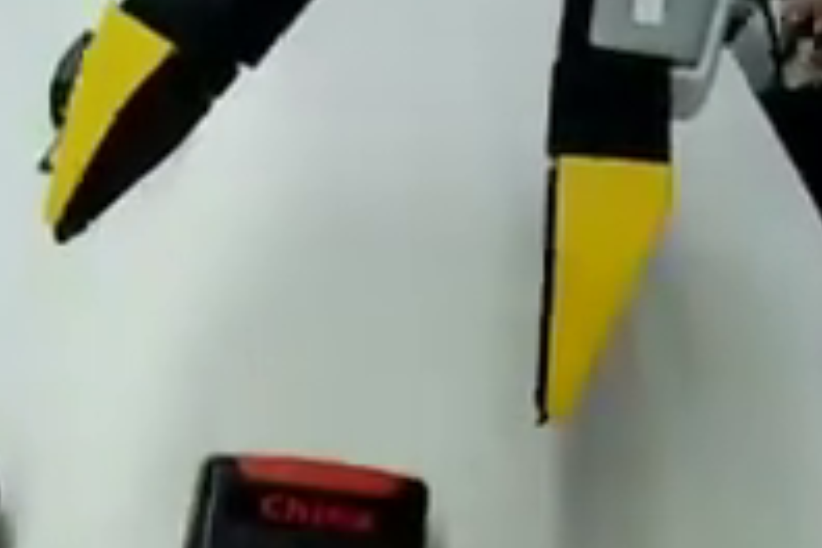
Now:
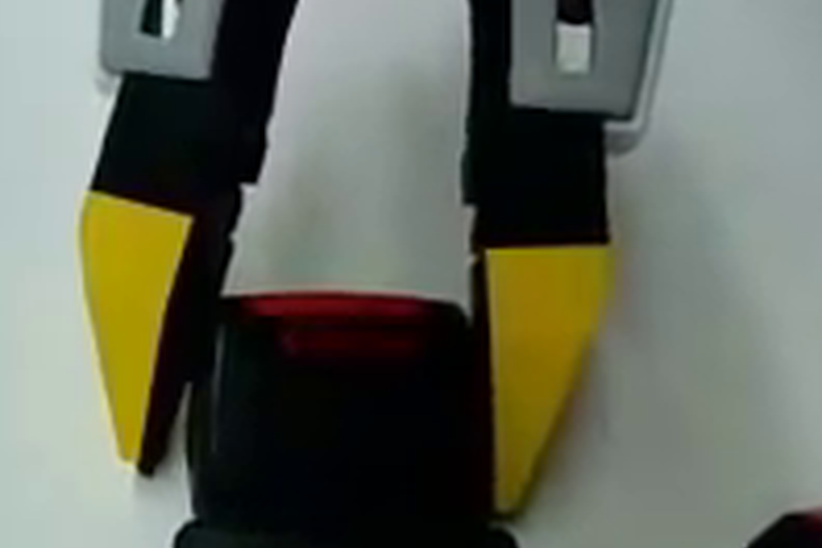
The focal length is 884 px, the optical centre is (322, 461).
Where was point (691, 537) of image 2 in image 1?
[191, 479]
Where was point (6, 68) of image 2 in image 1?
out of view
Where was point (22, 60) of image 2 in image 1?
out of view
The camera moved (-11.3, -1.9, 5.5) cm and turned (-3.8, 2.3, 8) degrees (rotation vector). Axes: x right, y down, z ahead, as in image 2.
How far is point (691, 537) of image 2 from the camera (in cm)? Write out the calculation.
Same point in image 1: (191, 479)
Lens distortion: too large to triangulate
Estimated depth ~ 16.1 cm
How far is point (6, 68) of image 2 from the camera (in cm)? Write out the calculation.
Same point in image 1: out of view, so can't triangulate
Estimated depth ~ 25.1 cm
